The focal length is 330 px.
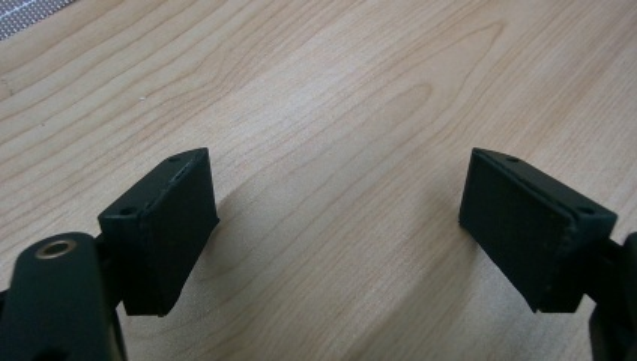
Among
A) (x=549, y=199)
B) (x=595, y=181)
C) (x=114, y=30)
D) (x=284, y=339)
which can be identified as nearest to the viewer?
(x=549, y=199)

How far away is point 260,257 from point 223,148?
0.133 feet

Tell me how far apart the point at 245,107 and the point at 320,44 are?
0.041 m

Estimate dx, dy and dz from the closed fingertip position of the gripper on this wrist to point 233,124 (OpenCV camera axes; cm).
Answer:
(-3.5, -1.6, 0.9)

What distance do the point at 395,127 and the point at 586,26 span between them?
10.1cm

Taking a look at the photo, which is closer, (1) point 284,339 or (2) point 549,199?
(2) point 549,199

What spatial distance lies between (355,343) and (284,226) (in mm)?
39

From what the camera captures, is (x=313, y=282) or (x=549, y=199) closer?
(x=549, y=199)

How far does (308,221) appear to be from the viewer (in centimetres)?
10.3

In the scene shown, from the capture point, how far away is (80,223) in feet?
0.336

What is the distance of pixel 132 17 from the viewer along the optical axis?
0.447ft

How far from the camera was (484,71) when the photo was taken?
0.128m

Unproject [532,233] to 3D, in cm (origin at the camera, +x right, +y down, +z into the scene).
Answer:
(4.6, 1.1, 6.9)

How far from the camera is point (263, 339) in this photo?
90 millimetres

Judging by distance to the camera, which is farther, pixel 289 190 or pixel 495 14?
pixel 495 14

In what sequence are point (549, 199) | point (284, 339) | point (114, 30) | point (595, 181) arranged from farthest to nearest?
1. point (114, 30)
2. point (595, 181)
3. point (284, 339)
4. point (549, 199)

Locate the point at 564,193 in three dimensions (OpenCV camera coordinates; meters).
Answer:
(0.051, 0.003, 0.067)

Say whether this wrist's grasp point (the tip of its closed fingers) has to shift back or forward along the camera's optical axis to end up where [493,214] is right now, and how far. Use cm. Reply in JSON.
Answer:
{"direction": "back", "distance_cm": 2.7}

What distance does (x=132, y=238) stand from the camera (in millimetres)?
62

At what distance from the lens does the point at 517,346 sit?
0.090 m

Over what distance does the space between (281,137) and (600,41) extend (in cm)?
13.9

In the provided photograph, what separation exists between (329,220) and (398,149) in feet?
0.116

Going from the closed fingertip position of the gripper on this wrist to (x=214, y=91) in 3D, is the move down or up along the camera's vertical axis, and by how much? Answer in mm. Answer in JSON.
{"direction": "up", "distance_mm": 29}

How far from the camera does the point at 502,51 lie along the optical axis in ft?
0.434

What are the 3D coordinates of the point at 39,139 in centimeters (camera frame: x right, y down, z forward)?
(-9.8, -1.5, 11.3)

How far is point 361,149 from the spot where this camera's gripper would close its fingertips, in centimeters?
1.3

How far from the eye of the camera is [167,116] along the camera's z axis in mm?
118
